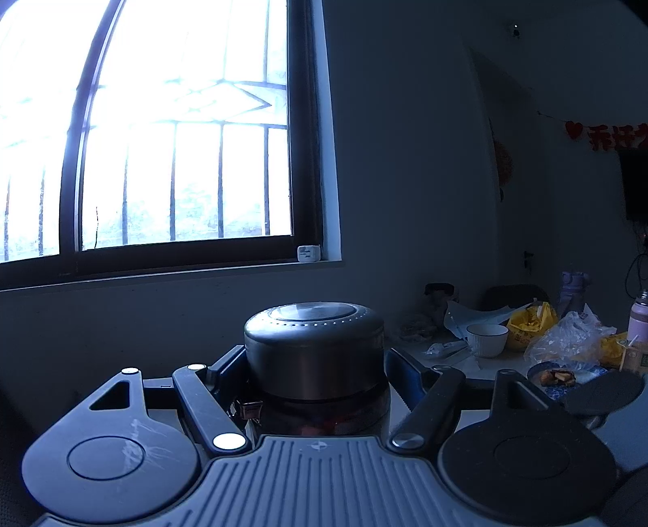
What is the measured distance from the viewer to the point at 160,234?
2.433 ft

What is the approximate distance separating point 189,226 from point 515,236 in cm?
164.3

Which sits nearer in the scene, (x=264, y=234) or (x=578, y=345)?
(x=578, y=345)

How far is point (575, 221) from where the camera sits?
1.63 meters

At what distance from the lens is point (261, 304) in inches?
29.63

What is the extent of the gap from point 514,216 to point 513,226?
0.203ft

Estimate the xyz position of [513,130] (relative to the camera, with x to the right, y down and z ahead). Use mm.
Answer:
(1211, -992, 1471)

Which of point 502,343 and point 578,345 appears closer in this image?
point 578,345

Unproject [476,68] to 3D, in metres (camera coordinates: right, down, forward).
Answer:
(0.879, -1.256, 1.244)

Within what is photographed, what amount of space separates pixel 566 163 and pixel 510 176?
0.89m

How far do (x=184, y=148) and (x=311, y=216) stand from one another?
0.45 m

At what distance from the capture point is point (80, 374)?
0.54m

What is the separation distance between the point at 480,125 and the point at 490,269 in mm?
673

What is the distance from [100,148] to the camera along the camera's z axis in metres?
0.63

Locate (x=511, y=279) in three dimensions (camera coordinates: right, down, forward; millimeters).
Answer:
(1053, -31, 1475)

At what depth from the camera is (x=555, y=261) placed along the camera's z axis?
1638mm

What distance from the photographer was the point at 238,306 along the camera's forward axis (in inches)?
28.54

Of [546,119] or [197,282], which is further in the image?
[546,119]

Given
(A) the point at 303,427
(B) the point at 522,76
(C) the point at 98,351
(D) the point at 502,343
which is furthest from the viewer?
(B) the point at 522,76

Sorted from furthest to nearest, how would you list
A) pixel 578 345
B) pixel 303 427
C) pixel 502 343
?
pixel 502 343 > pixel 578 345 > pixel 303 427

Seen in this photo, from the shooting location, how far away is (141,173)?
70.0cm

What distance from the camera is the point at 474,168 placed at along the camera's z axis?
1096mm

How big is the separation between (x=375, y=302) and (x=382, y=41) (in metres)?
1.01
